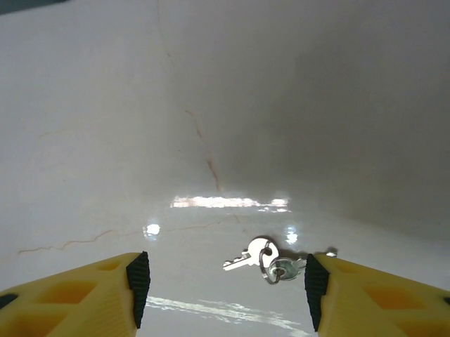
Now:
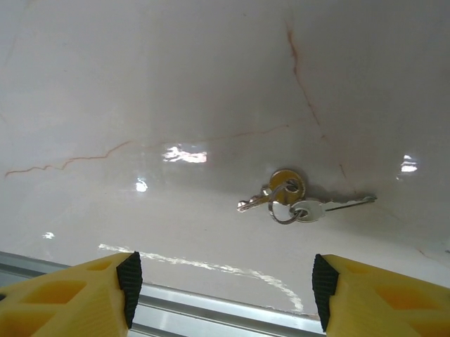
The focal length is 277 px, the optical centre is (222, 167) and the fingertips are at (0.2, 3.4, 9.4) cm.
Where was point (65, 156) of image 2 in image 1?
[64, 239]
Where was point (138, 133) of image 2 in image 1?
[117, 224]
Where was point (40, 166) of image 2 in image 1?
[45, 246]
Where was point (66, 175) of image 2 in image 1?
[65, 254]
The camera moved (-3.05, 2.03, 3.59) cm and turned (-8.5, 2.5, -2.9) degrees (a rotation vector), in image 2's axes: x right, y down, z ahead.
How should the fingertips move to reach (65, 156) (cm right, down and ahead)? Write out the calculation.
Match in image 1: (64, 239)
Lens distortion: small
With the camera's turn undone = (64, 239) rotated by (8.5, -2.5, 2.9) degrees = (49, 189)
Shift in y = 189 − 156 = 33 px
Pixels from centre = 189 − 167 = 22 px
Depth = (focal length × move down − pixels from centre × move ahead) / shift = (277 × 2.03 − 22 × 3.59) / 33 = (562.31 − 78.98) / 33 = 483.33 / 33 = 14.6 cm
Right of the camera = (x − centre x) × depth / focal length = (65 − 222) × 14.6 / 277 = -8.3 cm
Down from the camera = (y − centre y) × depth / focal length = (156 − 167) × 14.6 / 277 = -0.6 cm
From the fingertips = (right, down, depth) − fingertips = (-8.3, -0.6, 14.6) − (0.2, 3.4, 9.4) = (-8.5, -4.0, 5.2) cm
Would the fingertips close on that exact spot? no
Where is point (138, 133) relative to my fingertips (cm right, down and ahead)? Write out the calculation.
Match in image 1: (117, 224)
Lens distortion: small
With the camera's turn undone = (117, 224) rotated by (8.5, -2.5, 2.9) degrees = (103, 177)
Shift in y = 177 − 133 = 44 px
Pixels from centre = 177 − 167 = 10 px
Depth = (focal length × move down − pixels from centre × move ahead) / shift = (277 × 2.03 − 10 × 3.59) / 44 = (562.31 − 35.9) / 44 = 526.41 / 44 = 12.0 cm
Right of the camera = (x − centre x) × depth / focal length = (138 − 222) × 12.0 / 277 = -3.6 cm
Down from the camera = (y − centre y) × depth / focal length = (133 − 167) × 12.0 / 277 = -1.5 cm
From the fingertips = (right, down, depth) − fingertips = (-3.6, -1.5, 12.0) − (0.2, 3.4, 9.4) = (-3.8, -4.9, 2.6) cm
Would the fingertips close on that exact spot? no
